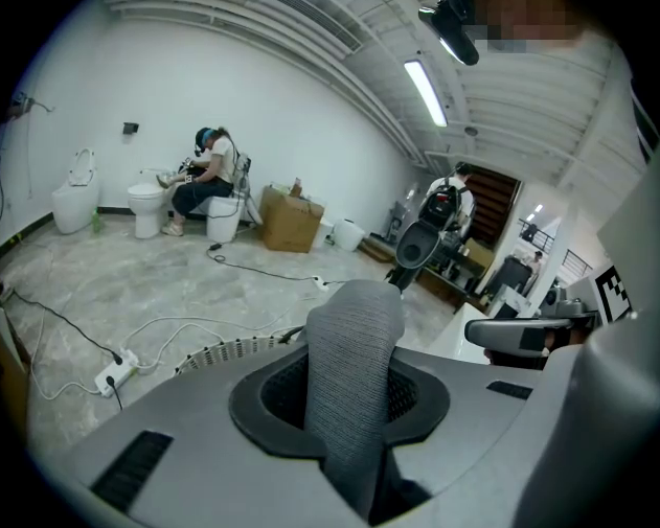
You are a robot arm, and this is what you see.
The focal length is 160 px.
1. Of the surface at (202,182) and the surface at (321,258), which is a longer way from the camera?
The surface at (321,258).
2. Please give distance of the surface at (202,182) from the surface at (359,200). Report lengths in m.
2.79 m.
3. Say the depth of the surface at (236,154). Report lengths in m.
1.20 m.
4. How far from the camera would you say the surface at (403,180) is? Report lengths in m.
3.67 m.
5. Which is further off, the surface at (313,147) or the surface at (359,200)?
The surface at (359,200).
6. How far is the surface at (233,170) from where the picture was taken? Report lengths in m.
1.24 m.
7. Give an estimate of the distance between the surface at (403,180) and the surface at (236,154). Report lengths in m.
3.93 m.
